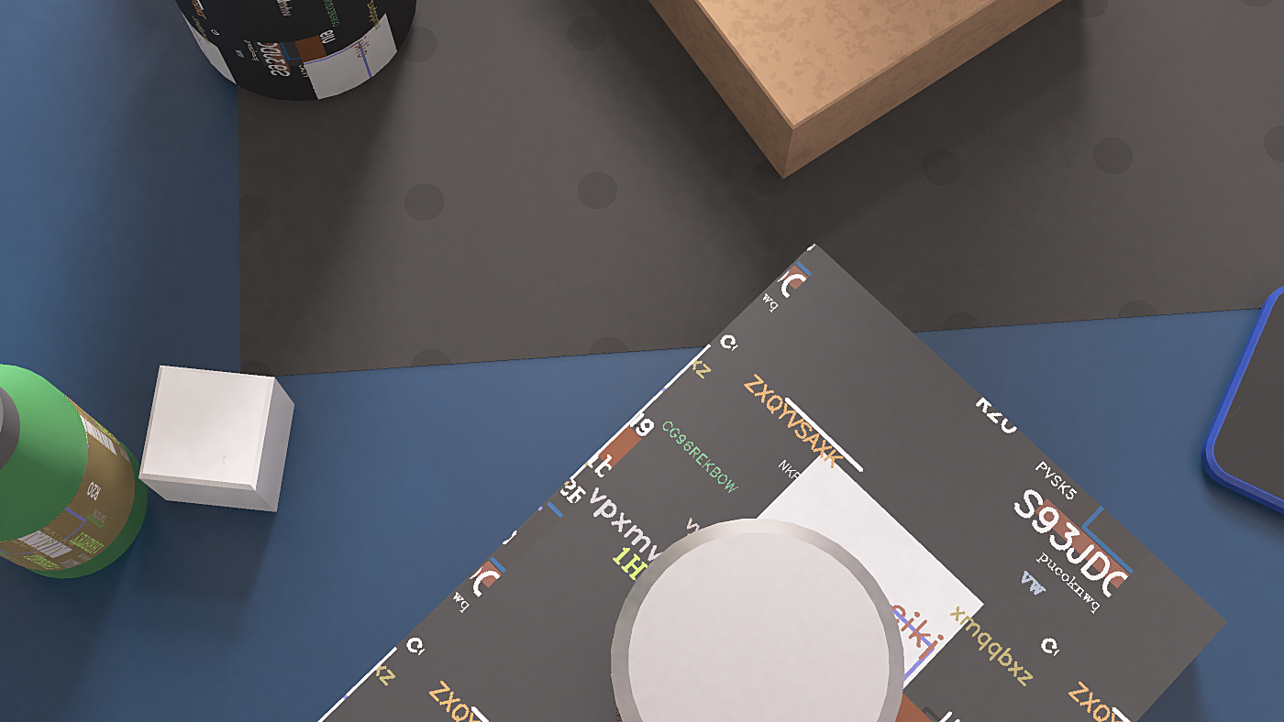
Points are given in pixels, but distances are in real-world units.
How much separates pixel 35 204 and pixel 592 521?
8.51 inches

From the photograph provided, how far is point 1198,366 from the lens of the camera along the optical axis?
0.574m

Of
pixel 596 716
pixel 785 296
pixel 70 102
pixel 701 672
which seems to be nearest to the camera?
pixel 701 672

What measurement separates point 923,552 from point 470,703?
13.9cm

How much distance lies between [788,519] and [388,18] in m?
0.204

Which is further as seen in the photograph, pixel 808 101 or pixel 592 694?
pixel 808 101

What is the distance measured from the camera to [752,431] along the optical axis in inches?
21.28

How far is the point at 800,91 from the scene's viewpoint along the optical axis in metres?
0.554

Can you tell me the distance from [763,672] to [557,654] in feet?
0.439

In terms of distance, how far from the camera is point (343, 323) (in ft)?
1.895

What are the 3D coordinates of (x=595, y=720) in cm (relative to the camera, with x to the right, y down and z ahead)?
(-1.3, 10.3, 51.7)

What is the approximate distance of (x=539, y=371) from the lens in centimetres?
57.4

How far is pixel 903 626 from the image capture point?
52.4 cm

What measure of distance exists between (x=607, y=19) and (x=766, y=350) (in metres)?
0.136

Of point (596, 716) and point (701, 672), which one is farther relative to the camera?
point (596, 716)

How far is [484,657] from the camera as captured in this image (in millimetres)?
522

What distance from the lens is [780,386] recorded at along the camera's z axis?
544 mm

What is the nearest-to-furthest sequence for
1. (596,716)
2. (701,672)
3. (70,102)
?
(701,672), (596,716), (70,102)

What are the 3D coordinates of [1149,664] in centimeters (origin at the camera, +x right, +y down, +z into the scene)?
(14.7, 8.8, 52.1)

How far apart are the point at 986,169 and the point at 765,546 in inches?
9.02

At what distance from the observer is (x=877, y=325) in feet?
1.803

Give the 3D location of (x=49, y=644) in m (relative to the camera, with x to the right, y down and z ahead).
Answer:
(-0.181, 0.087, 0.550)
